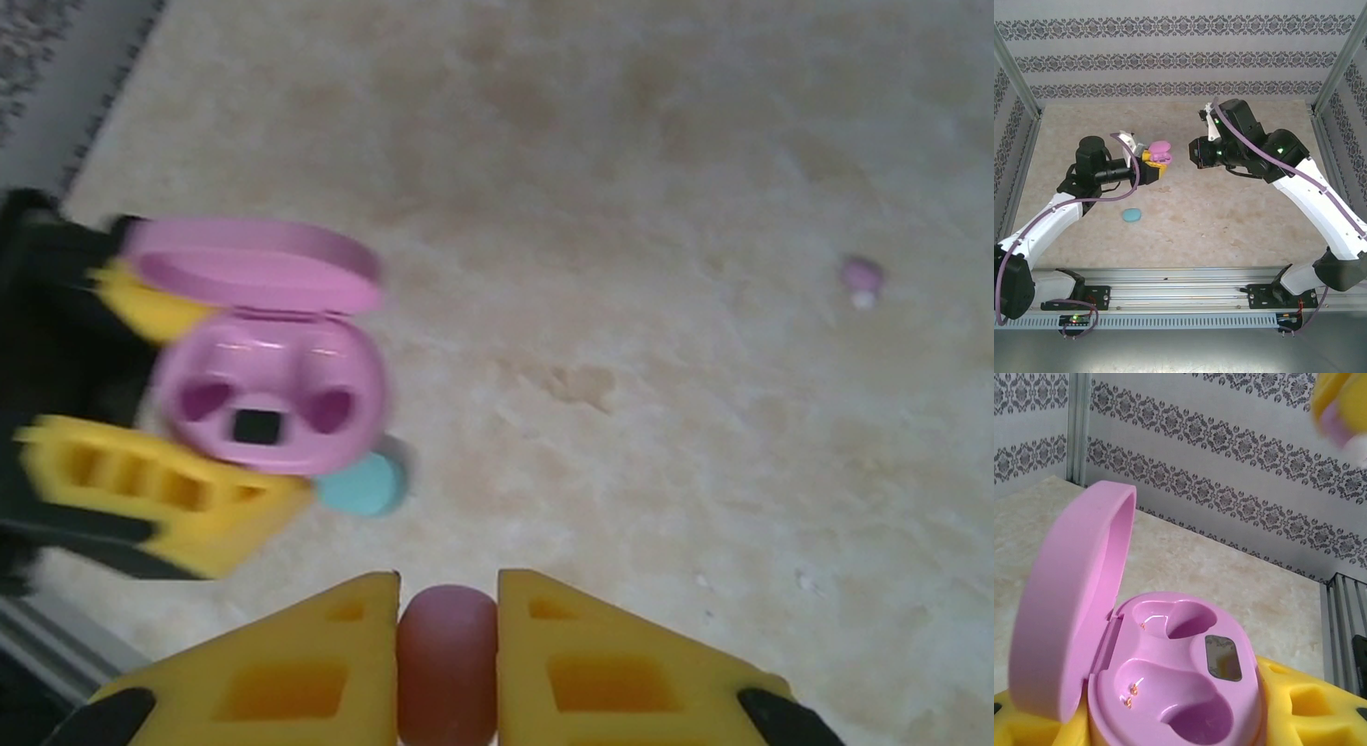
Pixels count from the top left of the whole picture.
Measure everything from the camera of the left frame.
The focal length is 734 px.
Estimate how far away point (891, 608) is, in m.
0.362
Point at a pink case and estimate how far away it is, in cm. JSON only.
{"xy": [268, 375], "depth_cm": 18.0}
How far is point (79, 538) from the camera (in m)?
0.163
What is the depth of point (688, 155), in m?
0.473
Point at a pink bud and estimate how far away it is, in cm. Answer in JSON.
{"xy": [446, 680], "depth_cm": 8.2}
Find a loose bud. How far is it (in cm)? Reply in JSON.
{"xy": [860, 278], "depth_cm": 41.1}
